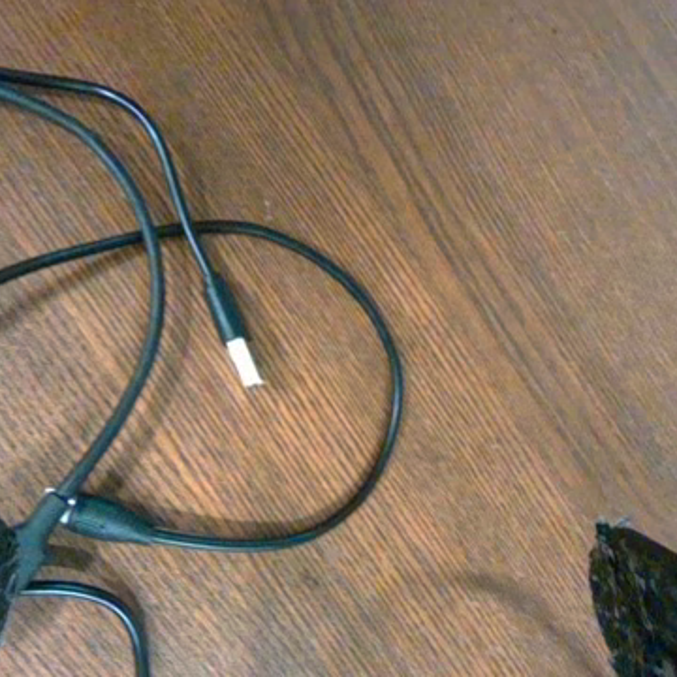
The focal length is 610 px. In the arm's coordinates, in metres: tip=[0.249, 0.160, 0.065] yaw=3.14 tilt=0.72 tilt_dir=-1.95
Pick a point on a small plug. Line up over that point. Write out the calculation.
Small plug: at (222, 303)
Going straight down, the gripper lands at: (225, 515)
Gap right in the picture ≈ -0.004 m
Gap up in the picture ≈ 0.057 m
Picture right, in the arm's axes = (cos(yaw), sin(yaw)) = (cos(3.14), sin(3.14)) = (-1.000, 0.002)
Picture up, in the arm's axes = (-sin(yaw), cos(yaw)) = (-0.002, -1.000)
Move = gap right * picture right + gap up * picture up = -0.004 * (-1.000, 0.002) + 0.057 * (-0.002, -1.000) = (0.004, -0.057) m
Target = tip + move = (0.249, 0.160) + (0.004, -0.057) = (0.253, 0.103) m
Distance to move = sqrt(0.004^2 + (-0.057)^2) = 0.057 m
Already lined up (within 0.02 m)? 0.057 >= 0.02, so no
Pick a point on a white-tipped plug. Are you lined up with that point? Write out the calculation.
White-tipped plug: at (237, 346)
Going straight down, the gripper lands at: (225, 515)
Gap right in the picture ≈ 0.001 m
Gap up in the picture ≈ 0.045 m
Picture right, in the arm's axes = (cos(yaw), sin(yaw)) = (cos(3.14), sin(3.14)) = (-1.000, 0.002)
Picture up, in the arm's axes = (-sin(yaw), cos(yaw)) = (-0.002, -1.000)
Move = gap right * picture right + gap up * picture up = 0.001 * (-1.000, 0.002) + 0.045 * (-0.002, -1.000) = (-0.001, -0.045) m
Target = tip + move = (0.249, 0.160) + (-0.001, -0.045) = (0.248, 0.115) m
Distance to move = sqrt((-0.001)^2 + (-0.045)^2) = 0.045 m
Lined up (within 0.02 m)? 0.045 >= 0.02, so no
